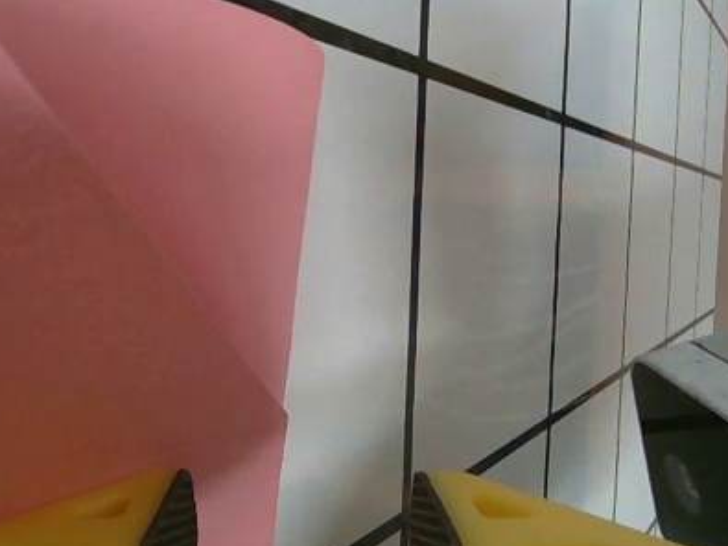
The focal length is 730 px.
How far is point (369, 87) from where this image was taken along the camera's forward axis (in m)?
0.141

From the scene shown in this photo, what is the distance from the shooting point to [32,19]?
0.079 metres

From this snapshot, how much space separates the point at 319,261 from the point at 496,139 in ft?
0.281

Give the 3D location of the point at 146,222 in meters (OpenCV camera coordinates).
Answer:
(-0.029, -0.007, 0.095)

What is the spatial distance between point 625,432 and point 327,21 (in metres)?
0.283

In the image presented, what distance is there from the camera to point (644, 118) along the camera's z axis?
1.122 ft

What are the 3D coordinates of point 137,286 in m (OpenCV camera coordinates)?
(-0.029, 0.002, 0.090)

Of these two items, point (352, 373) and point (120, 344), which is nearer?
point (120, 344)

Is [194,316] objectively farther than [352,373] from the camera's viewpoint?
No

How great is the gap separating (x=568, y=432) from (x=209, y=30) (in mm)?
216

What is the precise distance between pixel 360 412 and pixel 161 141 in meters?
0.073

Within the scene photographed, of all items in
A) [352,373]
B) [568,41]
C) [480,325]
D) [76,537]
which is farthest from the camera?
[568,41]

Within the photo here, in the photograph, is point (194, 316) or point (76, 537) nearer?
point (76, 537)

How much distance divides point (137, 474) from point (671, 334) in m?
0.400

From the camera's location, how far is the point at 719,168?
55.8cm

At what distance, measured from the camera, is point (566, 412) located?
10.63 inches

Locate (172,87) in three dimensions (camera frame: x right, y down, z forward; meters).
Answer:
(-0.027, -0.026, 0.098)

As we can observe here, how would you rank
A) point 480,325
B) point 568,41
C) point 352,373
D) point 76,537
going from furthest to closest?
point 568,41 → point 480,325 → point 352,373 → point 76,537

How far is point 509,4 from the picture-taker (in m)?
0.198

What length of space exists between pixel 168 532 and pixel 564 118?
0.202 m

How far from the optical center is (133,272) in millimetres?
90

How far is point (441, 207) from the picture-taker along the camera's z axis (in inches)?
6.78

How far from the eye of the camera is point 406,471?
0.546 ft
